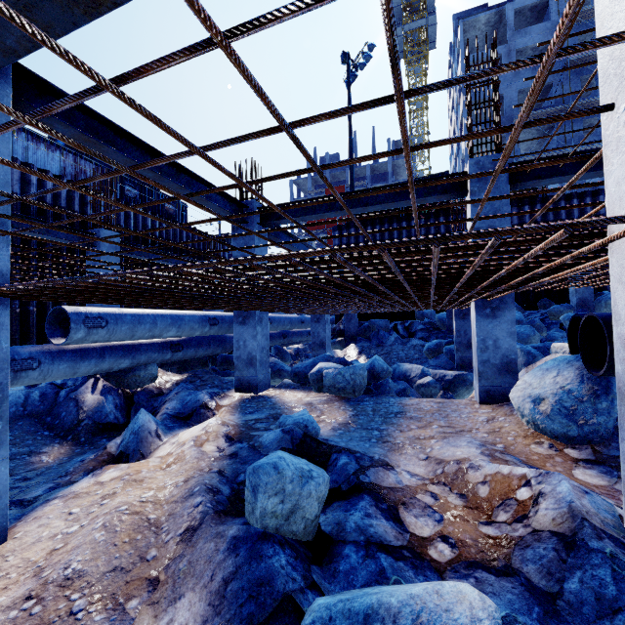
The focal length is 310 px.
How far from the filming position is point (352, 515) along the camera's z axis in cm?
259

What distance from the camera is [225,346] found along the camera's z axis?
10.1 metres

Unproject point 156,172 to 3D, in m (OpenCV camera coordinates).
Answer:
(-2.35, -2.12, 4.72)

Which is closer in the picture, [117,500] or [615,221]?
[615,221]

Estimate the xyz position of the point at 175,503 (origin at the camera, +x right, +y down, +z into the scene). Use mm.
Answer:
(-1248, 1736, 2842)

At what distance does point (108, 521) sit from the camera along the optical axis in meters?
2.63

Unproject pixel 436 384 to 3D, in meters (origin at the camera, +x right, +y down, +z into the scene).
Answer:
(2.90, 1.68, 7.33)

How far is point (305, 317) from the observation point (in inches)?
602

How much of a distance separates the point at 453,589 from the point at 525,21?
48.5 meters

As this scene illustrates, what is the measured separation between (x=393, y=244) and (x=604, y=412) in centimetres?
369

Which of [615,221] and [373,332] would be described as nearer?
[615,221]

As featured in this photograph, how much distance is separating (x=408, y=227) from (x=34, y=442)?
23.6ft

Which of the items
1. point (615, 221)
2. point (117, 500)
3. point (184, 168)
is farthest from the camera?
point (184, 168)

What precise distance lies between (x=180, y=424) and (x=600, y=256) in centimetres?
628

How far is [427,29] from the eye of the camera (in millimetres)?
43125

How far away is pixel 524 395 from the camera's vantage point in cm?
387

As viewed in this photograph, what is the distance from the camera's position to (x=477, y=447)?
11.1 ft

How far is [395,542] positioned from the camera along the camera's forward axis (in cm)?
236

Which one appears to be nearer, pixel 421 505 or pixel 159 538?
pixel 159 538

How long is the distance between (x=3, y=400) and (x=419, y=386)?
7.16 m

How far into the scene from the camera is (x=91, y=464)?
4.75m

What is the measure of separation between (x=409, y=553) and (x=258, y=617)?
1.14m

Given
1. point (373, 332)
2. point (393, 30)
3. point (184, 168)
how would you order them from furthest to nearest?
point (373, 332)
point (184, 168)
point (393, 30)
